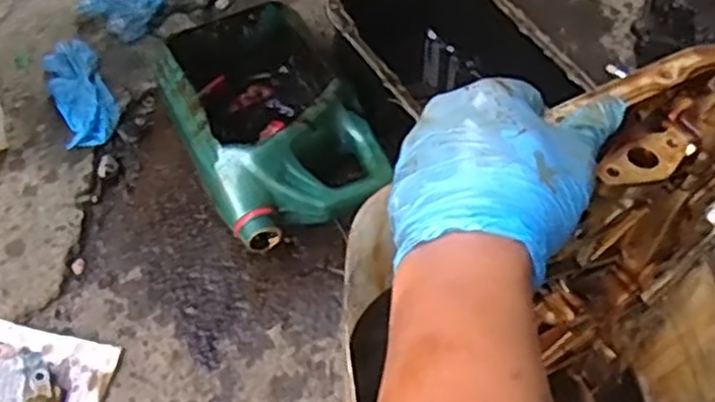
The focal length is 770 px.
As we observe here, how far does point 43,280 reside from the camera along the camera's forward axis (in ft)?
2.62

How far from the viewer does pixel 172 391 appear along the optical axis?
742 mm

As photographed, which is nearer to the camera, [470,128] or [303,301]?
[470,128]

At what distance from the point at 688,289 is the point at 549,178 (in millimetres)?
410

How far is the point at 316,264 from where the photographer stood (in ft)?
2.71

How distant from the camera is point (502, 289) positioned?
0.28m

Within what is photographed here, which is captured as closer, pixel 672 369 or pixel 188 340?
pixel 672 369

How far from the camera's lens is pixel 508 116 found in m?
0.35

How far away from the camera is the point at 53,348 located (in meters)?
0.76

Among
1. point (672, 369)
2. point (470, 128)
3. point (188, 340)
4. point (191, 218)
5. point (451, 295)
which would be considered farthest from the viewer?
point (191, 218)

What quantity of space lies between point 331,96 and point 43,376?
40.3cm

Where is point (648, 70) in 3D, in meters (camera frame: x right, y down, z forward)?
(0.157, -0.071, 0.433)

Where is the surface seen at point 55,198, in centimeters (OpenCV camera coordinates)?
(-34.1, -0.2, 85.1)

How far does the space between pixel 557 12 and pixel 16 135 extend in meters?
0.74

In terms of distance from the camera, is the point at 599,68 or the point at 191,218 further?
the point at 599,68

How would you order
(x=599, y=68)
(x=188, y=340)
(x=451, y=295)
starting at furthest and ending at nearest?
(x=599, y=68) → (x=188, y=340) → (x=451, y=295)

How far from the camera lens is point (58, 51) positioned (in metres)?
0.95

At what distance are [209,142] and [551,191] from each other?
0.50 metres

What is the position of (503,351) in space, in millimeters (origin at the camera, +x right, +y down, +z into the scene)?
(48, 49, 259)

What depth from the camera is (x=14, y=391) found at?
732 mm

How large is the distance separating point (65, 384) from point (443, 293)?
1.861 ft

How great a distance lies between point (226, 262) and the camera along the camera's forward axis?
0.83 metres

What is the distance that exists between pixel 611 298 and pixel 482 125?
0.966 feet
